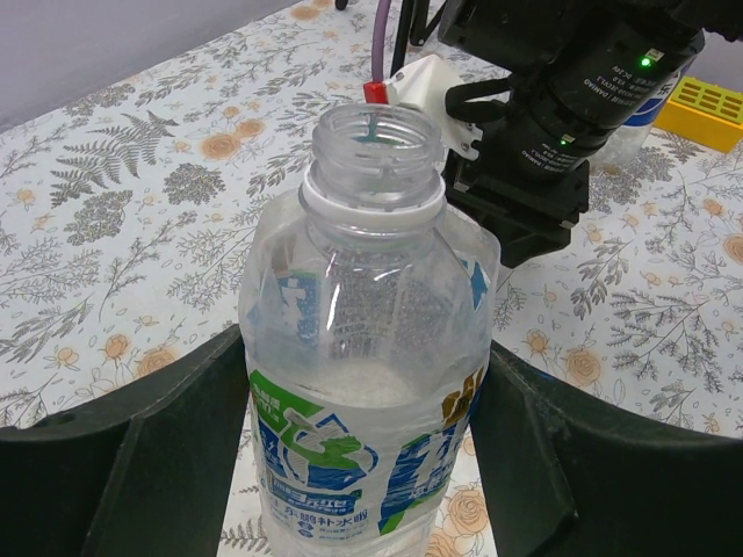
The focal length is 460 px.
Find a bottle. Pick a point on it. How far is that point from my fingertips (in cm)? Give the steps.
Where the fingertips would meet: at (358, 337), depth ≈ 14.9 cm
Bottle: at (365, 308), depth ≈ 9.8 cm
Ahead = object depth − fingertip depth = 9.8 − 14.9 = -5.1 cm
Right of the fingertips ≈ 0.2 cm
Down from the fingertips ≈ -1.3 cm
Distance = √(ahead² + right² + down²) = √((-5.1)² + 0.2² + (-1.3)²) = 5.3 cm
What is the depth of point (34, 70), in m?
0.491
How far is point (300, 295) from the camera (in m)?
0.100
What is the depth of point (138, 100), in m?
0.525
